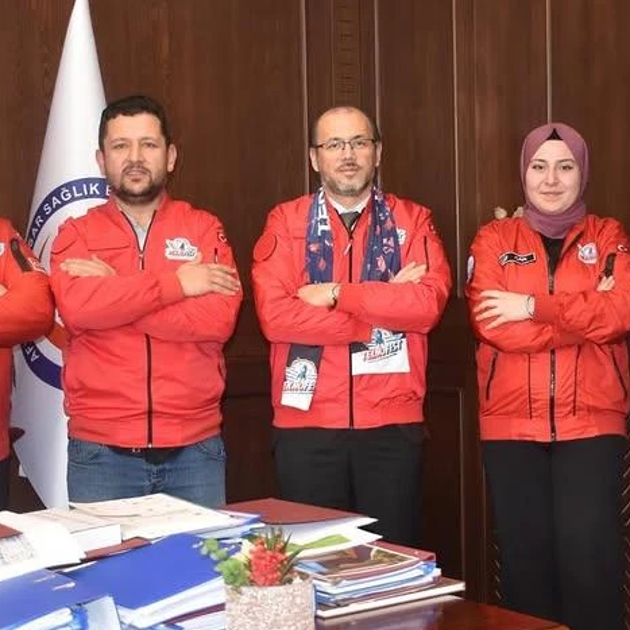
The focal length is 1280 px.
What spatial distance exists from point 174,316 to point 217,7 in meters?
1.57

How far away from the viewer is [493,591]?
4.34 m

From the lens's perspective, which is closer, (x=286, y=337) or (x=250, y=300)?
(x=286, y=337)

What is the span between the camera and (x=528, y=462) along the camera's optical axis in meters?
3.56

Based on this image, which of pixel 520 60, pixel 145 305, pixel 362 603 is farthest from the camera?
pixel 520 60

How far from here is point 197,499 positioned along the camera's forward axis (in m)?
3.44

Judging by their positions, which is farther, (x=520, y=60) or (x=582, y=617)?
(x=520, y=60)

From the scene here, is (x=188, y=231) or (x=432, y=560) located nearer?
(x=432, y=560)

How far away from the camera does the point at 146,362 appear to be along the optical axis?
3451 mm

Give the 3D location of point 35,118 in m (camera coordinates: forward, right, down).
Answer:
(4.15, -0.91, -0.64)

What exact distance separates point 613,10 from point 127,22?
5.29ft

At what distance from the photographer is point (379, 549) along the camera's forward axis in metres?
1.93

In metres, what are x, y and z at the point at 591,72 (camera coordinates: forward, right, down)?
(4.17, 0.90, -0.79)

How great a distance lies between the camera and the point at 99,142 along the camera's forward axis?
3713 mm

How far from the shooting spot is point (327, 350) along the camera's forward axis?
11.8ft

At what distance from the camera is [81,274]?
3.41m

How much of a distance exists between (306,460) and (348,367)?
0.29 m

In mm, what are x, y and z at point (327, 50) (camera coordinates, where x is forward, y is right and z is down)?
(4743, 45, -981)

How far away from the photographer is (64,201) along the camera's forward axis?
398cm

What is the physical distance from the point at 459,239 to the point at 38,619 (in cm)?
300

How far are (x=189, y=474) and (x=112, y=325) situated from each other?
451 mm

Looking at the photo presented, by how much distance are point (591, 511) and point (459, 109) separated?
1546mm

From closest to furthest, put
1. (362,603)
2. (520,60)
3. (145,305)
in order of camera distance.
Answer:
(362,603) → (145,305) → (520,60)
